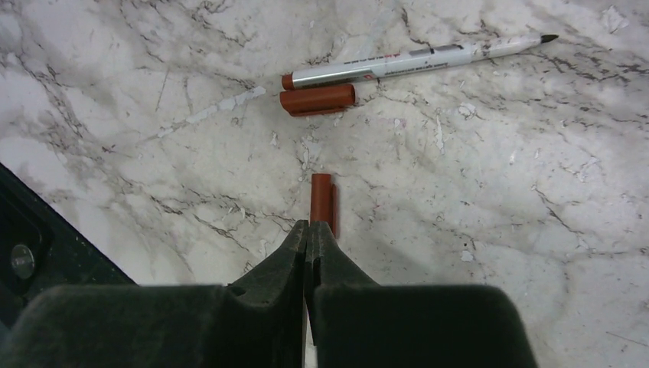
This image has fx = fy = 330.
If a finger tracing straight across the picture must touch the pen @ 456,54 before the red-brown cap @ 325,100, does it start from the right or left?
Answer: right
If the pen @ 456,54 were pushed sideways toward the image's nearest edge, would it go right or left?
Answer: right
